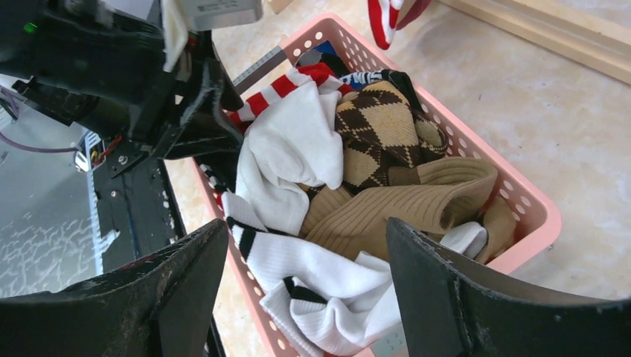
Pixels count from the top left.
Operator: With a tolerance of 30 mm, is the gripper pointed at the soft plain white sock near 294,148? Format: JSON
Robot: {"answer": false}
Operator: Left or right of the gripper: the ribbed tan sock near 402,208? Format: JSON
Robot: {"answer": "right"}
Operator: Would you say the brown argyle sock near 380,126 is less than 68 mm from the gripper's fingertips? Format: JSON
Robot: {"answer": false}
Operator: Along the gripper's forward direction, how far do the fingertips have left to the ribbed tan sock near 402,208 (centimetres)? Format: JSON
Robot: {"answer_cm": 4.8}
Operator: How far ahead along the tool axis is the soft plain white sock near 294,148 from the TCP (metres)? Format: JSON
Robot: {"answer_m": 0.115}
